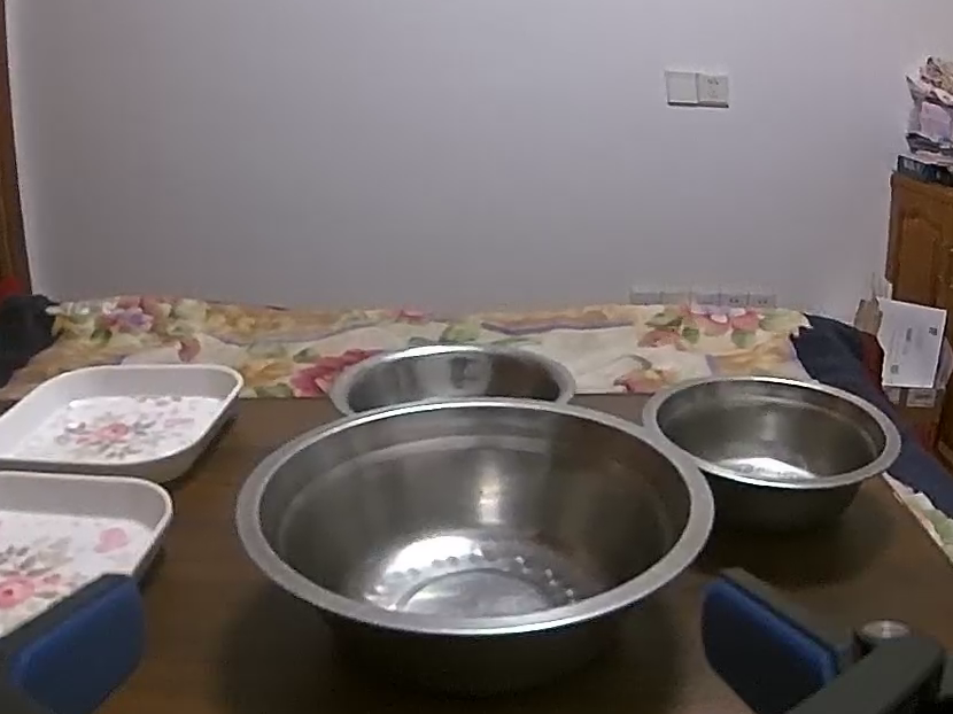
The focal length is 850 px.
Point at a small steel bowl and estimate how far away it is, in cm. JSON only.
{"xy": [412, 375], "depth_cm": 50.3}
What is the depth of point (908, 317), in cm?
191.3
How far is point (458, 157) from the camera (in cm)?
220.0
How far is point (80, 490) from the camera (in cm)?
40.1
